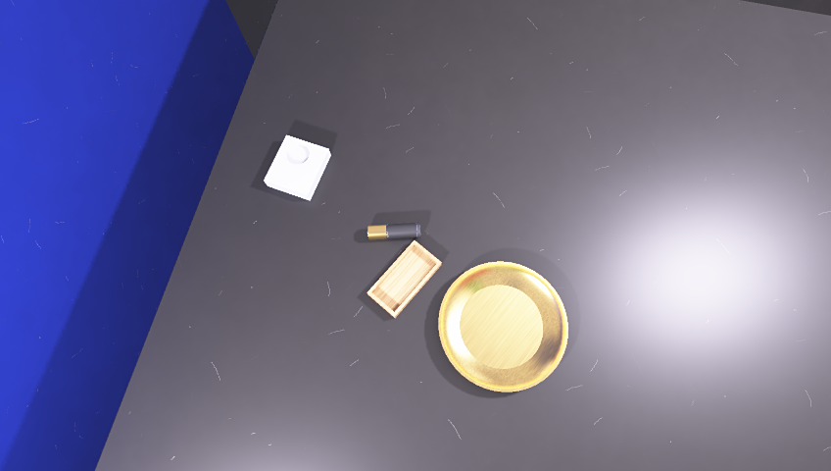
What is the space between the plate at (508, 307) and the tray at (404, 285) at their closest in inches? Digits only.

1.1

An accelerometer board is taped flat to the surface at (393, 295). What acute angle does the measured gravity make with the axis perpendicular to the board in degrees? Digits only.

0

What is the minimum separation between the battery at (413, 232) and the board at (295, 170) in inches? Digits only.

3.4

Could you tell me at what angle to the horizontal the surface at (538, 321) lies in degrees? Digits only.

2

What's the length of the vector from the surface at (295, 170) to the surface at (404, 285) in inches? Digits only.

8.0

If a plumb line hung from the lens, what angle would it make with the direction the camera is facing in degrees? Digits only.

18

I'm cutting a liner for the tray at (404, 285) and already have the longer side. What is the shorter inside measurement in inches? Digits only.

1.4

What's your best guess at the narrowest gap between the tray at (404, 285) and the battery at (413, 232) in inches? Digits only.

0.2

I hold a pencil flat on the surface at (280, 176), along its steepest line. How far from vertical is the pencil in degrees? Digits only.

90

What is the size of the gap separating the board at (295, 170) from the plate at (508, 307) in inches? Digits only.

8.4

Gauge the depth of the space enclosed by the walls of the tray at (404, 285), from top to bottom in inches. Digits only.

0.4

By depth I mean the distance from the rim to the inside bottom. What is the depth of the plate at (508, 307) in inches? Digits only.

0.6

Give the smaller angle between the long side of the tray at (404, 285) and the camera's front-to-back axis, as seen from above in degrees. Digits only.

42

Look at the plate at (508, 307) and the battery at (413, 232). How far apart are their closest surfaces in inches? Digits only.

2.8

